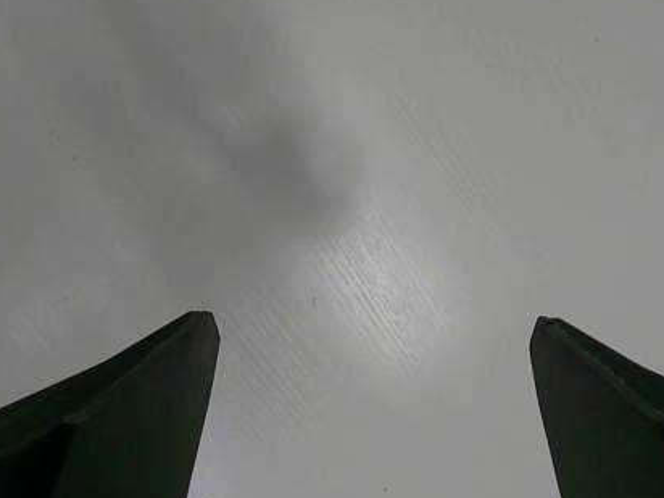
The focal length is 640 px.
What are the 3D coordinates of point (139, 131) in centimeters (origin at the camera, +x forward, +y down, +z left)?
(36.8, -6.7, 10.9)

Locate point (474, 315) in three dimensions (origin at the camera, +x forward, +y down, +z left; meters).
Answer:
(0.403, 0.042, -0.092)

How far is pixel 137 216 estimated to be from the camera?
14.81 inches

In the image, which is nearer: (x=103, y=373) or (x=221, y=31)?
(x=103, y=373)

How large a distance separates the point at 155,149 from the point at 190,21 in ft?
0.244

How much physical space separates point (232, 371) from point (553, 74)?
27.0cm

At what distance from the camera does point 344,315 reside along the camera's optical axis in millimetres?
396

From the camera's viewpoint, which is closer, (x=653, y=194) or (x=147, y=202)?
(x=147, y=202)

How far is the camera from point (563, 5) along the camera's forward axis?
37.6 cm

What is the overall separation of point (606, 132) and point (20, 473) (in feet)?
1.293

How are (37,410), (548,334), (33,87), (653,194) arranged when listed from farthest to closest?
(653,194) > (33,87) > (548,334) > (37,410)

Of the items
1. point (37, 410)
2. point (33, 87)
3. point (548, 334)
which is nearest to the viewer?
point (37, 410)

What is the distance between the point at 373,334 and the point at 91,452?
31.7cm

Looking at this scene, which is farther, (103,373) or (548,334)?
(548,334)

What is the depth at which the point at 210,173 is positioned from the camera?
375 millimetres

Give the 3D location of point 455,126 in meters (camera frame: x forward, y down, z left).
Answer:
(0.383, -0.075, -0.075)

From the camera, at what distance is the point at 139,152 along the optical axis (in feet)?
1.215

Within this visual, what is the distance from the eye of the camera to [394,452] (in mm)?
414

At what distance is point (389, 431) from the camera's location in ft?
1.349

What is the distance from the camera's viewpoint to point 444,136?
0.383m

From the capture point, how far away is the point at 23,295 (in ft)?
1.240

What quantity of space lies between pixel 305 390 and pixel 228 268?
3.60 inches

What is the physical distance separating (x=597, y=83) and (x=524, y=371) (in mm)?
192
